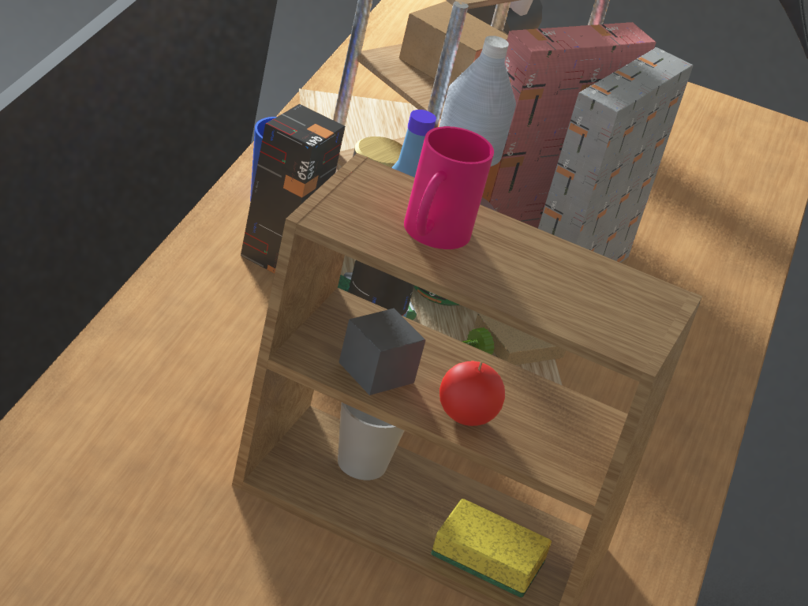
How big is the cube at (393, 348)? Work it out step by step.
Real size ≈ 9.4 cm
Edge pixels: (339, 362), (425, 340)
Size in the image = √((425 − 339)² + (362 − 340)²) = 89 px
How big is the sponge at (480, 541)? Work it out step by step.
Real size ≈ 11.0 cm
Edge pixels: (443, 524), (539, 570)
Size in the image = √((539 − 443)² + (570 − 524)²) = 106 px
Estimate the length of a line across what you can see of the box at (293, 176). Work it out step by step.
Real size ≈ 21.2 cm
Edge pixels: (273, 272), (309, 108)
Size in the image = √((309 − 273)² + (272 − 108)²) = 168 px
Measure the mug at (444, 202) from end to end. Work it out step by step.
Real size ≈ 11.9 cm
Edge pixels: (433, 247), (463, 128)
Size in the image = √((463 − 433)² + (247 − 128)²) = 123 px
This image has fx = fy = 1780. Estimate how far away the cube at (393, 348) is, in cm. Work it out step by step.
Depth = focal length × real size ÷ size in the image = 1780 × 9.4 ÷ 89 = 188.0 cm
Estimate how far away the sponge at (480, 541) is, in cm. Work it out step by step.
Depth = focal length × real size ÷ size in the image = 1780 × 11.0 ÷ 106 = 184.7 cm
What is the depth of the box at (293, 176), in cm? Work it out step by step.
Depth = focal length × real size ÷ size in the image = 1780 × 21.2 ÷ 168 = 224.6 cm
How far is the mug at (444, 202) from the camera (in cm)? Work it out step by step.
Depth = focal length × real size ÷ size in the image = 1780 × 11.9 ÷ 123 = 172.2 cm
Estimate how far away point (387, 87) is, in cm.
270.3
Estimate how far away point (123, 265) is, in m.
2.81
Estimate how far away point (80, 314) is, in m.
2.69
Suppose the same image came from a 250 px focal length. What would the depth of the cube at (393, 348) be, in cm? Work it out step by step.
Depth = focal length × real size ÷ size in the image = 250 × 9.4 ÷ 89 = 26.4 cm
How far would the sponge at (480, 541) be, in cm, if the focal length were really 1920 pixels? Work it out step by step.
Depth = focal length × real size ÷ size in the image = 1920 × 11.0 ÷ 106 = 199.2 cm
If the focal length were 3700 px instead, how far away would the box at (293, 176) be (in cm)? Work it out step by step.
Depth = focal length × real size ÷ size in the image = 3700 × 21.2 ÷ 168 = 466.9 cm
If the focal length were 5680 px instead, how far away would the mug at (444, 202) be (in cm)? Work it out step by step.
Depth = focal length × real size ÷ size in the image = 5680 × 11.9 ÷ 123 = 549.5 cm
